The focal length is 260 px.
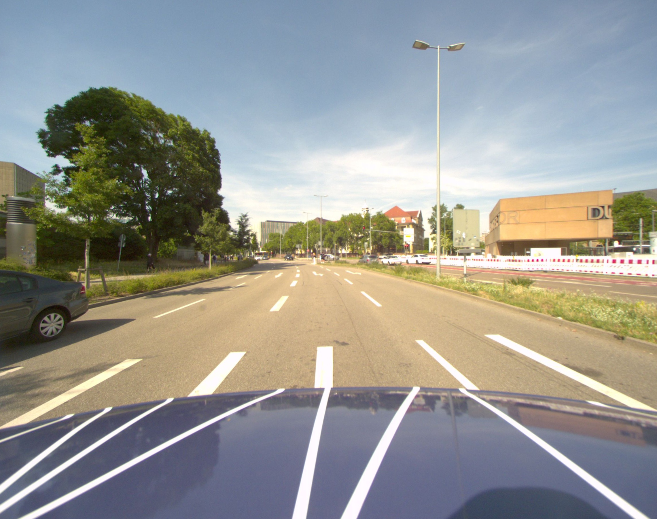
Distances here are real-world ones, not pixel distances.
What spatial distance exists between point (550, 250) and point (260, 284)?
3075 centimetres

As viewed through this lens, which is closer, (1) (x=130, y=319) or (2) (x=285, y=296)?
(1) (x=130, y=319)

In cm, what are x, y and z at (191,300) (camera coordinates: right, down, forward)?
(-544, 163, 1040)

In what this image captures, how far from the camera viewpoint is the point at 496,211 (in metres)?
34.1

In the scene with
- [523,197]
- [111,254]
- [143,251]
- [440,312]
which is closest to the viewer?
[440,312]

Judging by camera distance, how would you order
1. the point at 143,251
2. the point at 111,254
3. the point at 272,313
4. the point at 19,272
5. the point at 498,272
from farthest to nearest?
the point at 143,251 > the point at 111,254 > the point at 498,272 > the point at 19,272 > the point at 272,313

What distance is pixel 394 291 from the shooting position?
11201mm

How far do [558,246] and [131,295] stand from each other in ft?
131

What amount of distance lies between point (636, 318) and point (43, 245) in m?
26.4

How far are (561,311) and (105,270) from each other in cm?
2567

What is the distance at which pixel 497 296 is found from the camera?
8127 millimetres

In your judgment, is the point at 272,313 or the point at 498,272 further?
the point at 498,272

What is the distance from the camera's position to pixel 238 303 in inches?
378

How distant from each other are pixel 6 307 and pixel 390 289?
11.2 meters

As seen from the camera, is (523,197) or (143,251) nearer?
(523,197)

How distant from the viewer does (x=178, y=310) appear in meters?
8.54

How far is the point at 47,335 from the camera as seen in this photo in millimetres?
5003

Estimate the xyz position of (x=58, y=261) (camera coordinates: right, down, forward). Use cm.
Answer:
(-2631, 20, 2547)

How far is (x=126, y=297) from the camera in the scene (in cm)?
1082

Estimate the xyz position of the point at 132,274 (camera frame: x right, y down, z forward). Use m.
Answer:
(-15.36, 1.13, 20.48)

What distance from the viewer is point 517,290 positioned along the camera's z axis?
9523mm

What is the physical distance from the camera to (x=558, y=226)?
2730cm

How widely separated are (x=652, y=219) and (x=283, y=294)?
115 metres
